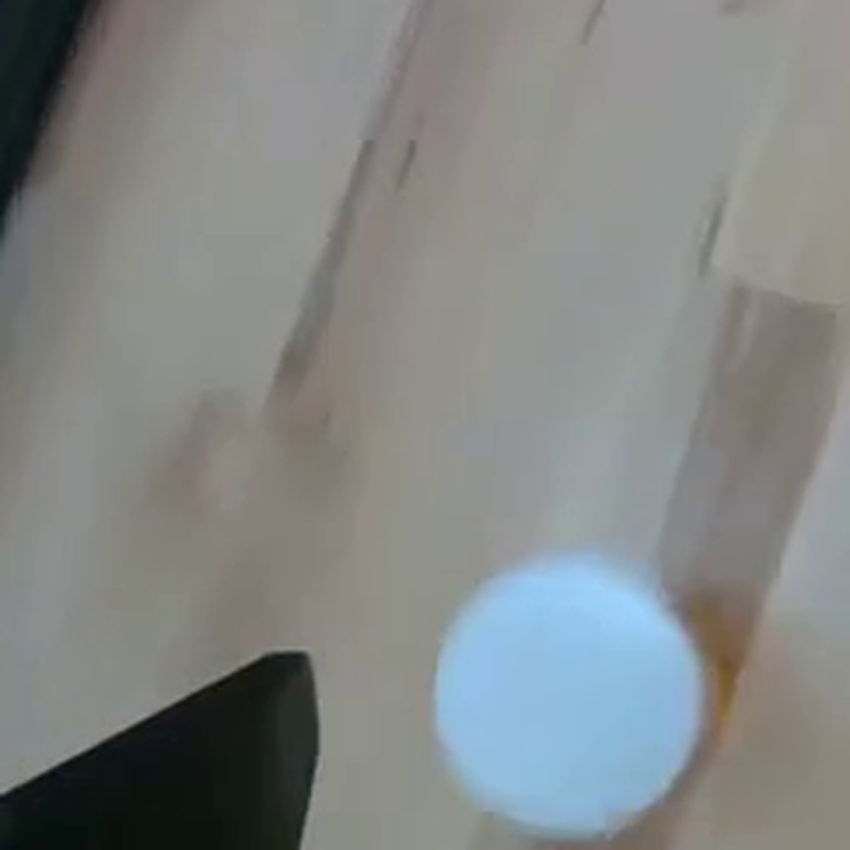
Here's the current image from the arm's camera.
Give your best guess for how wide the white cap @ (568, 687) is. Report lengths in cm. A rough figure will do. about 4 centimeters
